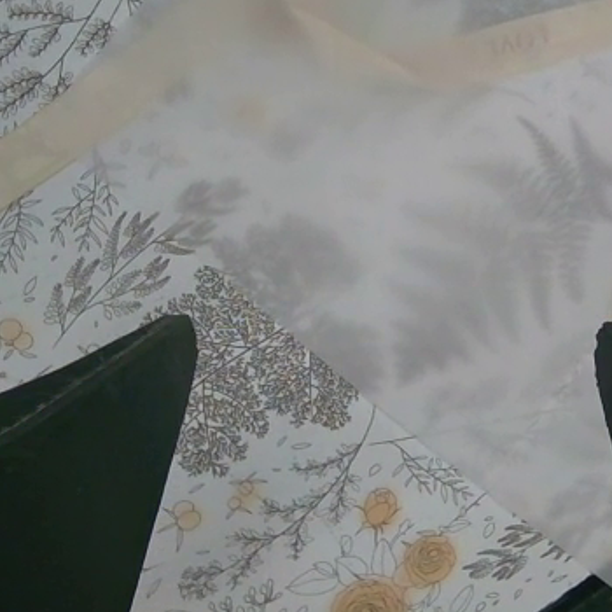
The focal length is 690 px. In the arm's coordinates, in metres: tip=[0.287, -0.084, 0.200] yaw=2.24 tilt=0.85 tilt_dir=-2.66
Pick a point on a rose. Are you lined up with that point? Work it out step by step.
Rose: at (368, 611)
Where the gripper would land if lowered vertically: (320, 271)
Error right in the image ≈ 0.024 m
Error up in the image ≈ -0.174 m
Image right, in the arm's axes = (cos(yaw), sin(yaw)) = (cos(2.24), sin(2.24)) = (-0.620, 0.784)
Image up, in the arm's axes = (-sin(yaw), cos(yaw)) = (-0.784, -0.620)
Move = error right × image right + error up × image up = 0.024 × (-0.620, 0.784) + (-0.174) × (-0.784, -0.620) = (0.122, 0.127) m
New position = tip + move = (0.287, -0.084) + (0.122, 0.127) = (0.409, 0.043) m
Distance to move = √(0.122² + 0.127²) = 0.176 m
Lined up (within 0.02 m)? 0.176 ≥ 0.02, so no
